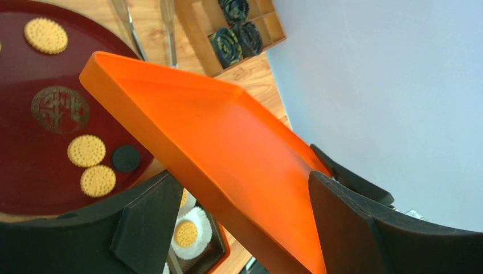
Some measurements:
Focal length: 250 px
**If the gripper moves right in the camera's view, relative to the golden cookie seen at <98, 178> is it heading away from it or toward it?**
away from it

**The golden cookie seen at <98, 178> sits toward which compass direction, west or east, if this photo was taken with the camera level and looking south?**
east

**To drop the tan cookie seen at <86, 149> out of the shot soonest, which way should the camera pan, right or left?**
right

